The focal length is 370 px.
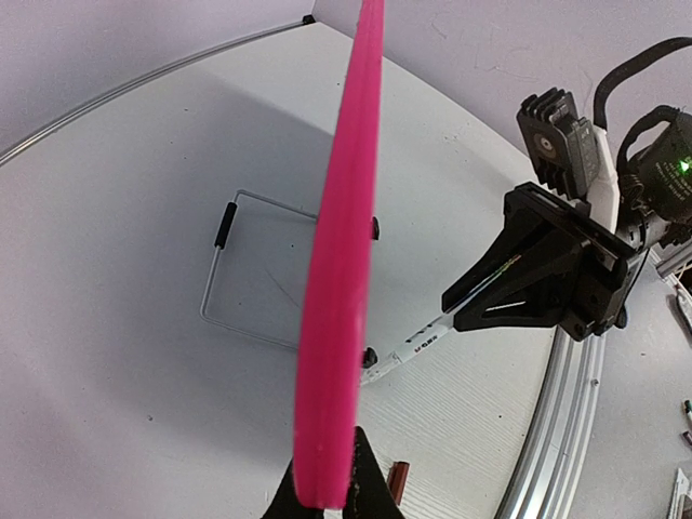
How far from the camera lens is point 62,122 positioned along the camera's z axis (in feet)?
1.288

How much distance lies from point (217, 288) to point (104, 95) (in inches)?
14.54

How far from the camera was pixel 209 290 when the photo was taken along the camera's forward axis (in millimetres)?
342

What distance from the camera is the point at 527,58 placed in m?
0.597

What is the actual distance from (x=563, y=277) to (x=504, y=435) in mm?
249

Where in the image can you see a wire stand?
(226, 225)

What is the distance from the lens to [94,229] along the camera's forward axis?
33.3 centimetres

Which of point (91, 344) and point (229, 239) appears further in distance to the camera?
point (229, 239)

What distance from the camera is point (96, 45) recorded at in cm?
38.8

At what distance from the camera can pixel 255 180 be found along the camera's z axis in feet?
1.418

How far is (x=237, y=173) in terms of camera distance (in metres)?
0.430

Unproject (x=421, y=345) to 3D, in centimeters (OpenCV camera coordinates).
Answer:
(4.8, 5.3, 20.2)

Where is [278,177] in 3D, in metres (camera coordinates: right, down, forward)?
(-0.072, -0.093, 0.445)

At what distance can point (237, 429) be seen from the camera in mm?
281

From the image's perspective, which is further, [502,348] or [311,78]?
[311,78]

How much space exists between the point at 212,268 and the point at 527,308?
0.934ft

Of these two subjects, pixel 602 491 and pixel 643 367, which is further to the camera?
pixel 643 367

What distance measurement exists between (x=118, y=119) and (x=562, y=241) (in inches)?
20.55
